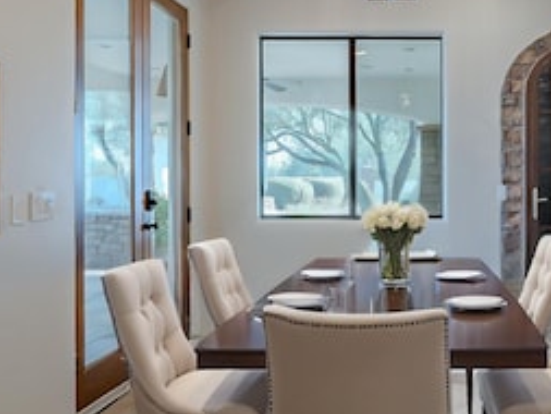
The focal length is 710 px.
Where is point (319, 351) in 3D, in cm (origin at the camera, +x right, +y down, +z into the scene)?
(11, 34, 168)

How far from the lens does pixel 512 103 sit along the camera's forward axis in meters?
5.49

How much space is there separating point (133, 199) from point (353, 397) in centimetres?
319

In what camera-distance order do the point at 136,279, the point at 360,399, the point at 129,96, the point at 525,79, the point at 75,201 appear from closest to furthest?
the point at 360,399
the point at 136,279
the point at 75,201
the point at 129,96
the point at 525,79

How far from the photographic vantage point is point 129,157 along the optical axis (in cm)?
462

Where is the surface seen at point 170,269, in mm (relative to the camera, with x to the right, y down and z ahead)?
(-714, 448, 5489)

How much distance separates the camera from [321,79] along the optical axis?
19.9 feet

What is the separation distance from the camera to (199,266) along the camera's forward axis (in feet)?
10.7

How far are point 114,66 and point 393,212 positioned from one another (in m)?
2.21

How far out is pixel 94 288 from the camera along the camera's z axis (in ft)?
13.7

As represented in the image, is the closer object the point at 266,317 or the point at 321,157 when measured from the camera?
the point at 266,317

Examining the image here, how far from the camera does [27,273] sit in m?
3.49

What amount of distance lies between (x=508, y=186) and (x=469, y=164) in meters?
0.36

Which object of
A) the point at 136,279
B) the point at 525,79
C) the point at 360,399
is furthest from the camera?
the point at 525,79

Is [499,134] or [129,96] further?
[499,134]

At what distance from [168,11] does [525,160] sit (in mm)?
2900

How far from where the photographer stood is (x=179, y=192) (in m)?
5.54

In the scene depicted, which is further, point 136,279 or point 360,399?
point 136,279

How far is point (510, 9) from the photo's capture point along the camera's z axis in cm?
548

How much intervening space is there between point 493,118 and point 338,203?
1.47 metres

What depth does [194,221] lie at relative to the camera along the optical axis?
18.9ft

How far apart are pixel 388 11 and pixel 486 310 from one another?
3819mm

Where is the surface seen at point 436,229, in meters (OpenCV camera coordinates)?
(1.32, 0.19, 5.71)
